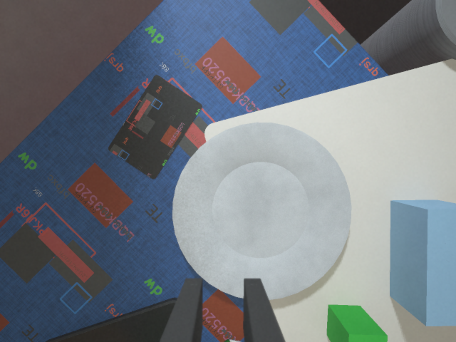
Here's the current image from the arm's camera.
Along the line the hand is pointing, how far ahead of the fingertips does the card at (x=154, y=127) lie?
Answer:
Around 6.6 in forward.
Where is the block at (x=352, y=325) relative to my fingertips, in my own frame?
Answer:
4.3 in to the right, 3.7 in down and 4.9 in forward, relative to the hand.
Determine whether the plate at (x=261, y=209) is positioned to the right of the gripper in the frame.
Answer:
Yep.
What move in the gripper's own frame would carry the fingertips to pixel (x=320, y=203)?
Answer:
3.6 in to the right, 0.3 in up and 6.0 in forward to get there.
